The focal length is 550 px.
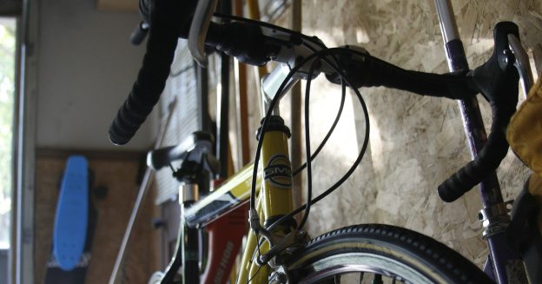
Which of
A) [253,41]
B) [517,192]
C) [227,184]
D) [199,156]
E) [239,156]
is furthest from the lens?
[239,156]

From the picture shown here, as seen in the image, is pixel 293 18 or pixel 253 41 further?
pixel 293 18

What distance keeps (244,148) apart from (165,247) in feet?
4.01

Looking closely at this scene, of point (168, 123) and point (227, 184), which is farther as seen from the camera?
point (168, 123)

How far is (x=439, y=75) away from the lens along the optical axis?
0.71m

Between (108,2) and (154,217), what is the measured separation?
1225 mm

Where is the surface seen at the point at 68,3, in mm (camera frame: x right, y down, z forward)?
(-1145, -784, 3113)

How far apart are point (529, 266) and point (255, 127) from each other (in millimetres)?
1514

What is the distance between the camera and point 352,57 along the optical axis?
693 mm

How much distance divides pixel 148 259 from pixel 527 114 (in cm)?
276

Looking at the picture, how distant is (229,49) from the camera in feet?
2.16

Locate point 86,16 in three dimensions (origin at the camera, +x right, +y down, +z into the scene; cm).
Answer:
(-105, -71, 314)

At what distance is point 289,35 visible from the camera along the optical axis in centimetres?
70

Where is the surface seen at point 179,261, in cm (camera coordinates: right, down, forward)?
(-23, 30, 139)

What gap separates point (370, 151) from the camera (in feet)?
4.64

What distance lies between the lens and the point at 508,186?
1040mm

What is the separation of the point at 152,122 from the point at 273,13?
4.93 feet

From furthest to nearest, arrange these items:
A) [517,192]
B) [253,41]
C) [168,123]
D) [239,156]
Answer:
[168,123]
[239,156]
[517,192]
[253,41]

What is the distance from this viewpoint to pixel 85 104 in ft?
10.0

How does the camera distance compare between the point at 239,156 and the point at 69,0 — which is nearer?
the point at 239,156

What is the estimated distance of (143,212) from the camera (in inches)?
121

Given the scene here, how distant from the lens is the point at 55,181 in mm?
2887

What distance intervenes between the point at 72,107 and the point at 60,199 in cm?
55
